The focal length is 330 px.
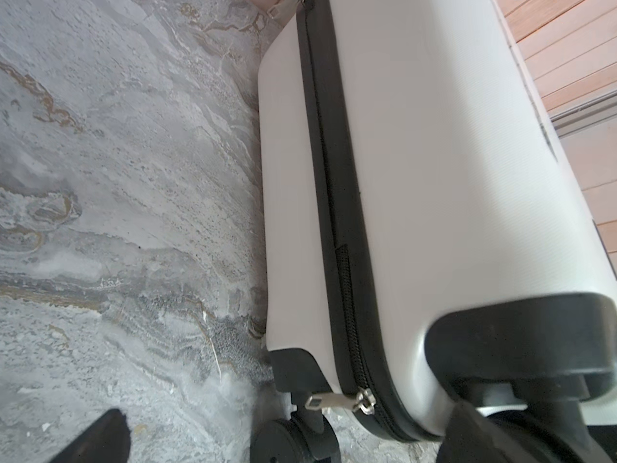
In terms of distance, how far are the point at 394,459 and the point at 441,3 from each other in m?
0.41

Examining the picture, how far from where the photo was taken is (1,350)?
0.538 ft

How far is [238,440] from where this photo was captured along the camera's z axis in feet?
0.81

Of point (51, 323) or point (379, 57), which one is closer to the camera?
point (51, 323)

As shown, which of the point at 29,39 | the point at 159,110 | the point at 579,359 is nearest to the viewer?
the point at 579,359

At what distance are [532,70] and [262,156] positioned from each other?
0.58 metres

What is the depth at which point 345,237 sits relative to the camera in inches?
8.43

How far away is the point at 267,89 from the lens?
0.32 metres

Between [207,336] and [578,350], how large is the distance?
0.22 meters

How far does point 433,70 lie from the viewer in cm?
19.7

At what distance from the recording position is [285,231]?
10.38 inches

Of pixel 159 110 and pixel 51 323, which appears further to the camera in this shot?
pixel 159 110

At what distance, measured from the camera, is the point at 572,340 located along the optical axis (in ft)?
0.48

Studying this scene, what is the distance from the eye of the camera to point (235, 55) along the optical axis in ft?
1.17

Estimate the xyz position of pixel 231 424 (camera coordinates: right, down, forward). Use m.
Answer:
(-0.060, 0.139, 0.246)

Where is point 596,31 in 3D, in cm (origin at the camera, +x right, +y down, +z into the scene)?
(46.1, -30.0, 56.3)

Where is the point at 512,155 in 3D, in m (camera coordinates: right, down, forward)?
(0.102, -0.036, 0.172)

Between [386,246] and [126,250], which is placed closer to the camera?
[386,246]

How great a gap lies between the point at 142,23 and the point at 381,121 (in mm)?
230

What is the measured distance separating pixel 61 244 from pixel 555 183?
0.28 meters

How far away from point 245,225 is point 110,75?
0.16 meters

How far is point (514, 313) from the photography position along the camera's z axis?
0.504 ft

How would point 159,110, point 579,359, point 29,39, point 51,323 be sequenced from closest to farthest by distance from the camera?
1. point 579,359
2. point 51,323
3. point 29,39
4. point 159,110
